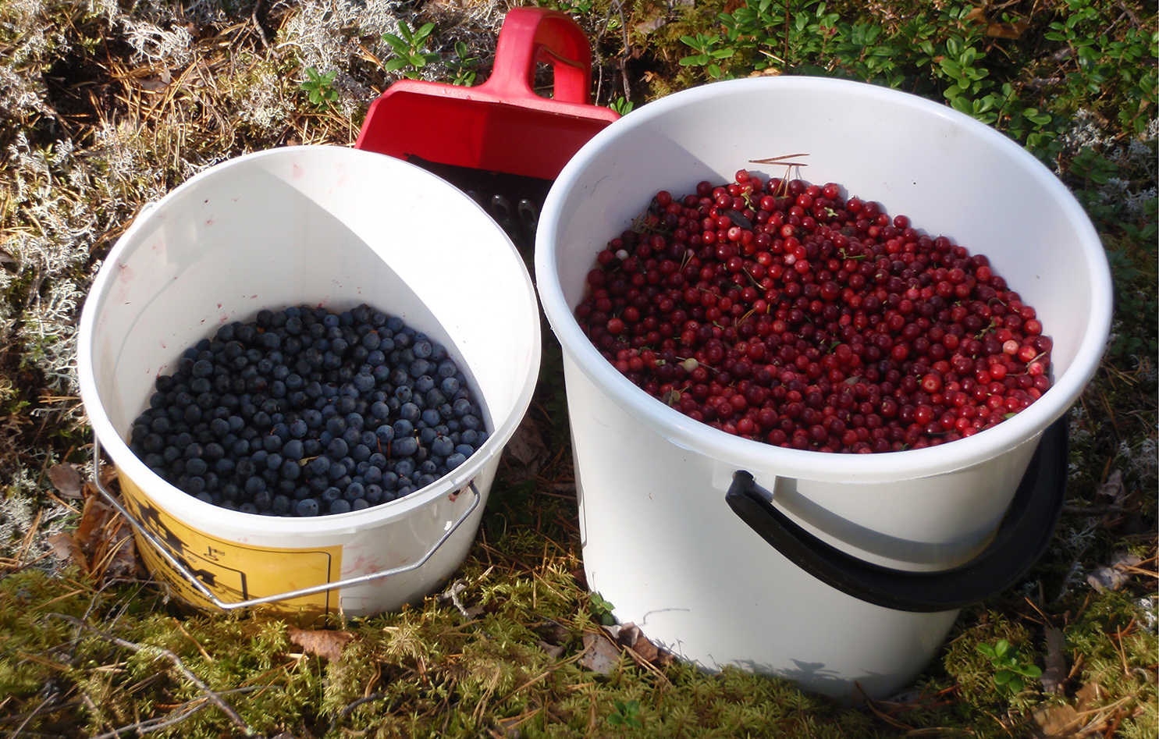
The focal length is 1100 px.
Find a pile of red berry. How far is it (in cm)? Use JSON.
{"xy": [812, 320], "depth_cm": 58.7}
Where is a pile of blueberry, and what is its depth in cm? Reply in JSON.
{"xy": [311, 413], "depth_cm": 64.0}
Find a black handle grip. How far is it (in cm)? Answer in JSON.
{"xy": [926, 585], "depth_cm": 47.4}
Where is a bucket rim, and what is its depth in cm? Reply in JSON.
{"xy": [805, 456], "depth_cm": 44.6}
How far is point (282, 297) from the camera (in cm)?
71.4
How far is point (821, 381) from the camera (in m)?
0.549
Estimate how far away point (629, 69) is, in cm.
83.1
